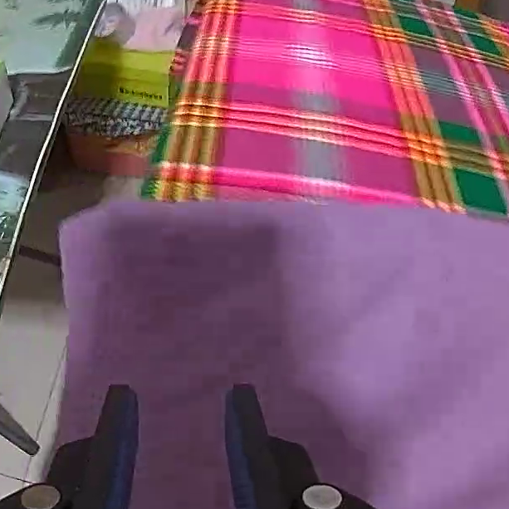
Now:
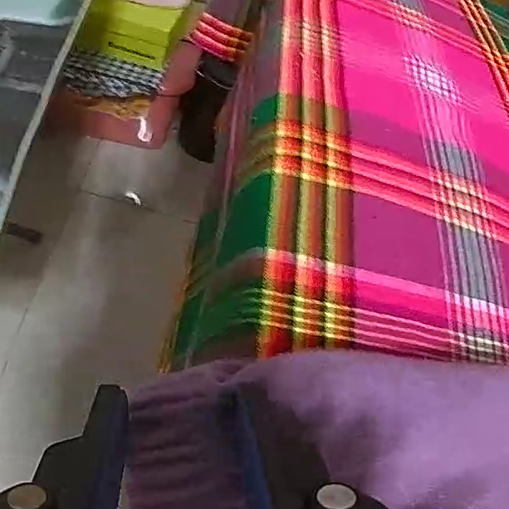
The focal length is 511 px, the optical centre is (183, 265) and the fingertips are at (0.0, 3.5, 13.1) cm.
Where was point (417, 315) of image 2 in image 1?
[264, 188]
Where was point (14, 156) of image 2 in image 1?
[34, 164]
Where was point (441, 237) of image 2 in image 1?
[292, 147]
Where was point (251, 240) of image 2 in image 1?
[155, 161]
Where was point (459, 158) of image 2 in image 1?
[322, 100]
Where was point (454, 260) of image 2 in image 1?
[301, 159]
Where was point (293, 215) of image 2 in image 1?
[182, 144]
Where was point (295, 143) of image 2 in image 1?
[190, 107]
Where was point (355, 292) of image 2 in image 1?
[220, 179]
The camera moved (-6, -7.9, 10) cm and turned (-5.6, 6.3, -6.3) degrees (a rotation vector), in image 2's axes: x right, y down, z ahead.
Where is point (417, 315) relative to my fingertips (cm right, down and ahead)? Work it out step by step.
Match in image 1: (264, 188)
Lens distortion: too large to triangulate
Depth by eye ≈ 16.1 cm
Right of the camera ≈ 8.0 cm
Down from the camera ≈ 1.7 cm
Offset = (right, down, depth) - fingertips = (8.0, 1.7, 16.1) - (0.0, 3.5, 13.1) = (8.0, -1.8, 3.0) cm
Between the fingers? no
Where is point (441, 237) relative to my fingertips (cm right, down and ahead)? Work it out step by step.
Match in image 1: (292, 147)
Lens distortion: too large to triangulate
Depth by eye ≈ 18.2 cm
Right of the camera ≈ 10.1 cm
Down from the camera ≈ -1.1 cm
Offset = (right, down, depth) - fingertips = (10.1, -1.1, 18.2) - (0.0, 3.5, 13.1) = (10.1, -4.6, 5.1) cm
Between the fingers? no
